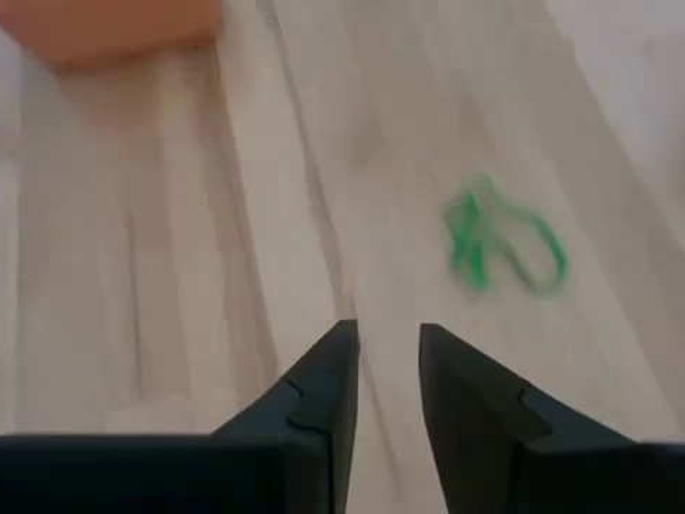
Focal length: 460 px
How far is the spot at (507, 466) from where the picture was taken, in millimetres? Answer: 62 millimetres
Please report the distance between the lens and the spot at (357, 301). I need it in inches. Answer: 10.1 inches
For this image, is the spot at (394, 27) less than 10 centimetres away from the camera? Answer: No
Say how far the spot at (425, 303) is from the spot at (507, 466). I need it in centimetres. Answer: 19.3 centimetres
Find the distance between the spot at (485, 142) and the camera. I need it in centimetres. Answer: 29.0 centimetres
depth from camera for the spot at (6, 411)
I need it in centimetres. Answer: 24.2 centimetres
